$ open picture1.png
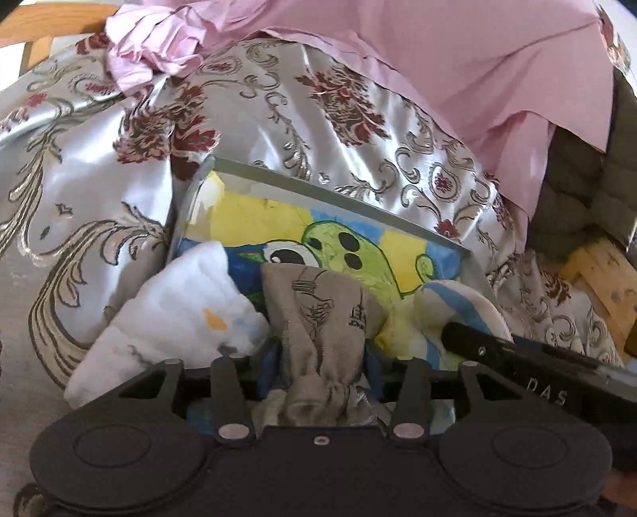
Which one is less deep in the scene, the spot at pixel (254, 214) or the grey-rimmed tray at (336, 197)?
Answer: the spot at pixel (254, 214)
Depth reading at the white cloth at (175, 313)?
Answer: 4.5 in
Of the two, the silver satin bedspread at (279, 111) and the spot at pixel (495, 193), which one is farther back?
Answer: the spot at pixel (495, 193)
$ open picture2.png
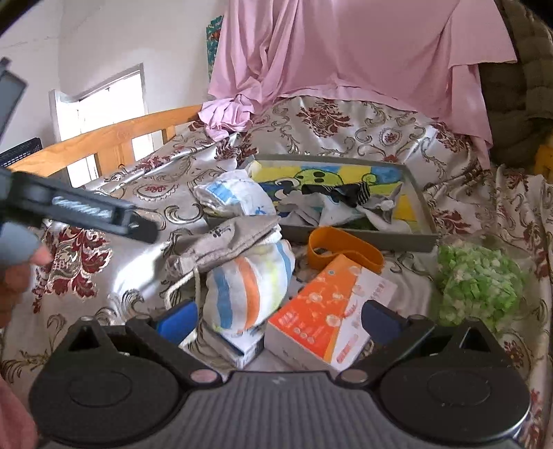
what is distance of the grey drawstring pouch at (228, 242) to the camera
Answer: 11.2 in
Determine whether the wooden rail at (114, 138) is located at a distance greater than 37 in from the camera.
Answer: nope
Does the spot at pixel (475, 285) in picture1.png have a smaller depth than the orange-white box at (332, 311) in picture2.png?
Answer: nope
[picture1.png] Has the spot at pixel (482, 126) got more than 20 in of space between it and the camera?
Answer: yep
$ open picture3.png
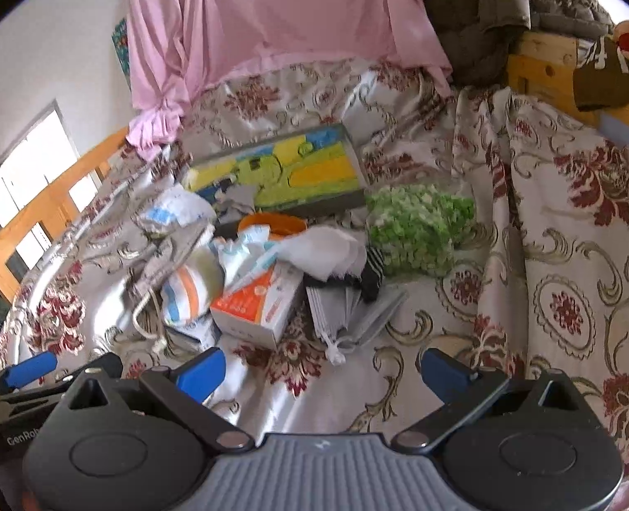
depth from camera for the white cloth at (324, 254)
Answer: 12.0 in
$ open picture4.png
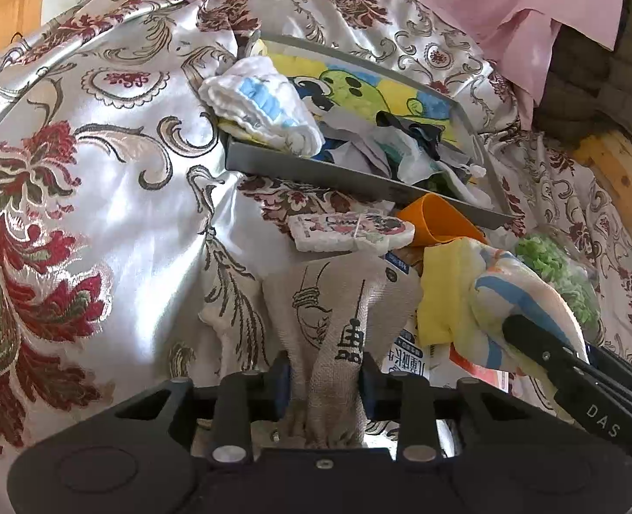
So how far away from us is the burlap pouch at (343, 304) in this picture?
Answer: 5.8 in
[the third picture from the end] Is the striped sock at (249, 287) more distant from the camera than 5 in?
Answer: yep
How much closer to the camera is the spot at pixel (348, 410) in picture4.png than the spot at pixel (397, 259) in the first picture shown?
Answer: 8.2 in
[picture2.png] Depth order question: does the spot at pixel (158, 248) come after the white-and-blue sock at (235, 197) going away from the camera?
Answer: nope
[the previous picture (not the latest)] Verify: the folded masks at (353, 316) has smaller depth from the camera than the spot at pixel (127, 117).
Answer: yep
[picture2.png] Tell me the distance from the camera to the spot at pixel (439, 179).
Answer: 19.8 in
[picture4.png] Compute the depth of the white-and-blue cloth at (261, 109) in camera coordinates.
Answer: 9.4 in
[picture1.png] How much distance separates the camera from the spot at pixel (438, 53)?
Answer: 23.3 in
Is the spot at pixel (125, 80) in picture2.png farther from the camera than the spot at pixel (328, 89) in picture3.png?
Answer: yep
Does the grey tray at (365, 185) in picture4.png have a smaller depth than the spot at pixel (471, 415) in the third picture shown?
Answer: nope
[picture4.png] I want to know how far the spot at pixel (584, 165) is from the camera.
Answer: 23.3 in
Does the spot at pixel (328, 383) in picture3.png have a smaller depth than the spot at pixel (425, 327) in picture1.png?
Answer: nope
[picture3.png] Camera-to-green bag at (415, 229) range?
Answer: 12.2 in
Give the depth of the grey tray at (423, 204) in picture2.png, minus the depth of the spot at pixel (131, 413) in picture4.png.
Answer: 12.5 in
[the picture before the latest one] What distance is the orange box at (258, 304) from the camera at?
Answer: 11.7 in
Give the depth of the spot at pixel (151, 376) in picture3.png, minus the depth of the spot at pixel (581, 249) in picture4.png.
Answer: -12.9 in
